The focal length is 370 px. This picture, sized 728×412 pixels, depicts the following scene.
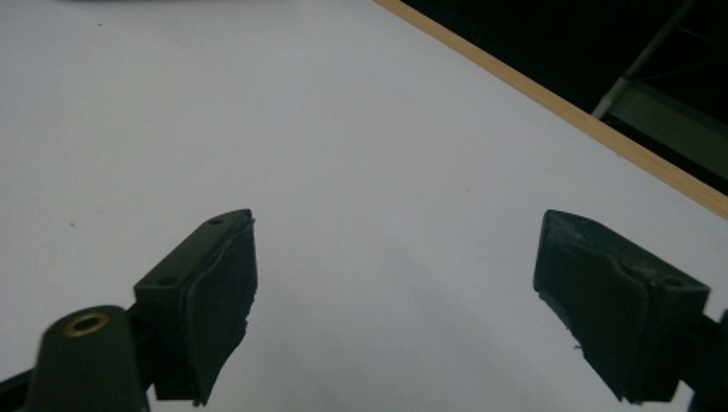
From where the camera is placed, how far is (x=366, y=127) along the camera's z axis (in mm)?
267

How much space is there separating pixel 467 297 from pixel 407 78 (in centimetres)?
21.7

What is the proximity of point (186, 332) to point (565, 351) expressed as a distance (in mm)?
181

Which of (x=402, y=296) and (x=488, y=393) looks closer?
(x=488, y=393)

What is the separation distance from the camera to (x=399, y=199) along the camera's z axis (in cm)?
22.5

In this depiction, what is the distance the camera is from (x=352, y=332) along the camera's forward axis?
16.2 cm

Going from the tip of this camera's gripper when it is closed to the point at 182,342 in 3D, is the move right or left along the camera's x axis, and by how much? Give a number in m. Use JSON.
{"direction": "left", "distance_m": 0.040}

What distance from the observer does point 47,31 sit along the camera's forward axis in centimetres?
25.6

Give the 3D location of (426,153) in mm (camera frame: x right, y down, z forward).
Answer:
(45, -37, 263)

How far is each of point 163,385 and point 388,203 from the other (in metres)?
0.165

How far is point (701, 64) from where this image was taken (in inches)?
50.04

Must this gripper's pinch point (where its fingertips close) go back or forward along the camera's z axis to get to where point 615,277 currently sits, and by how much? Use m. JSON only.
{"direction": "back", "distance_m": 0.042}

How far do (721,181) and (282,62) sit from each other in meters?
1.689

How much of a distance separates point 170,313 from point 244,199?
0.456 ft

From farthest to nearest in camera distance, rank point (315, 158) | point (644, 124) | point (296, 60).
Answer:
1. point (644, 124)
2. point (296, 60)
3. point (315, 158)

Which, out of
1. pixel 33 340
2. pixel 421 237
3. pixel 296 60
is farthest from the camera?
pixel 296 60

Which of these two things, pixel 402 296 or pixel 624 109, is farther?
pixel 624 109

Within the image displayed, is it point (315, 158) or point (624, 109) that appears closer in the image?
point (315, 158)

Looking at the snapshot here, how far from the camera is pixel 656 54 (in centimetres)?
129.1

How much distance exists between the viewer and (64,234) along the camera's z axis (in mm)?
160

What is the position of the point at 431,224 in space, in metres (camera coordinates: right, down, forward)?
(0.040, 0.011, 0.218)

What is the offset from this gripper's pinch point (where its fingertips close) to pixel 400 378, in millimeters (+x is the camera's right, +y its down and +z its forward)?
(7, 65, 41)

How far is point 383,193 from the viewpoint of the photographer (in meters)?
0.226

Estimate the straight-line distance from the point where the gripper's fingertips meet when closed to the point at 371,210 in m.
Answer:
0.102

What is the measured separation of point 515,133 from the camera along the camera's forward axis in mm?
313

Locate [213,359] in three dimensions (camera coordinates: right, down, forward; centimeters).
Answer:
(-2.9, 3.0, 7.2)

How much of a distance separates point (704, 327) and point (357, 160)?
0.637 ft
